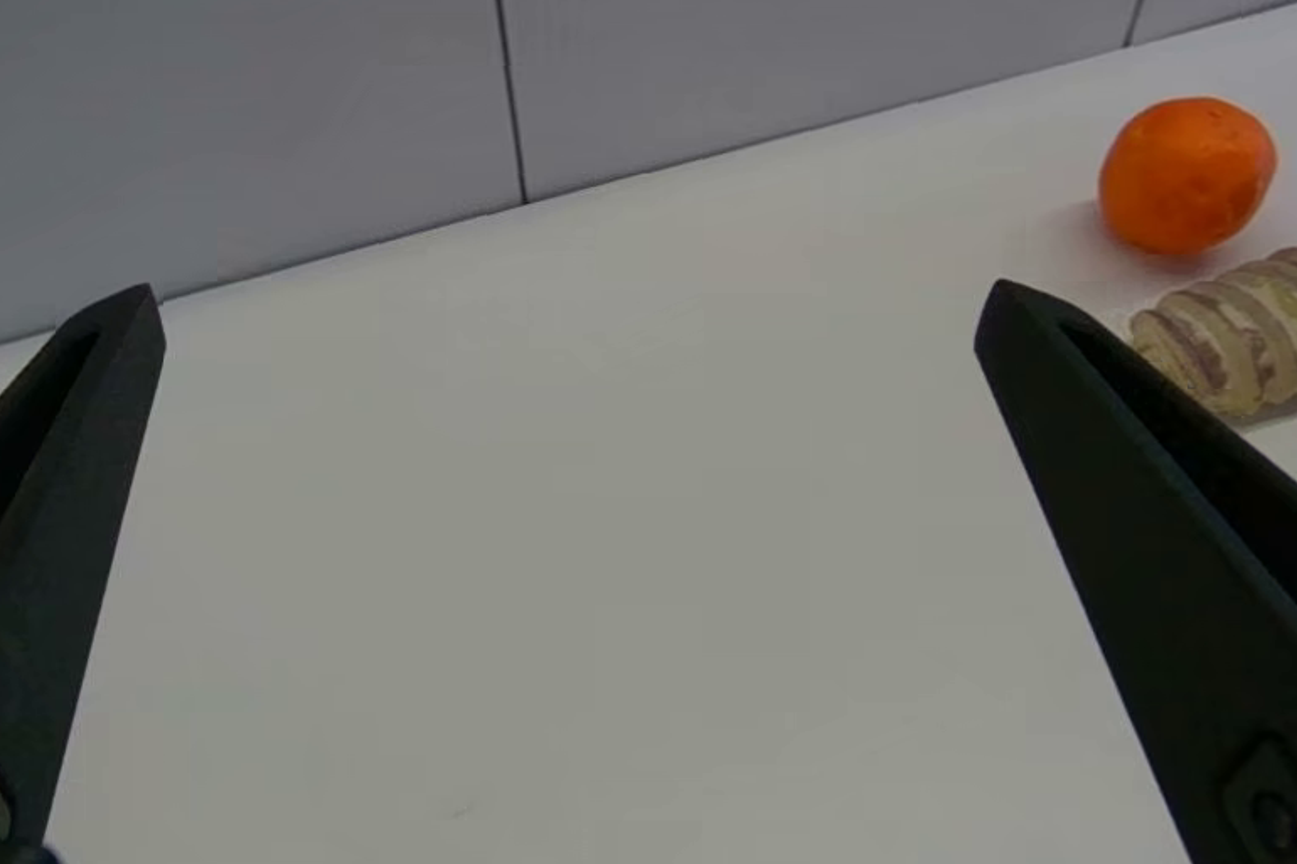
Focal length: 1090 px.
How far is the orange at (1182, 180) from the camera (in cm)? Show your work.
Actual span ≈ 7.9 cm
Opposite edges: (1151, 251), (1220, 99)
Span in pixels = √((1220 − 1151)² + (251 − 99)²) = 167 px
Distance = focal length × actual span ÷ span in pixels = 1090 × 7.9 ÷ 167 = 51.6 cm
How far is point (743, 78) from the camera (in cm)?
64.0
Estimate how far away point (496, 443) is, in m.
0.54
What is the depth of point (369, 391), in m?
0.57
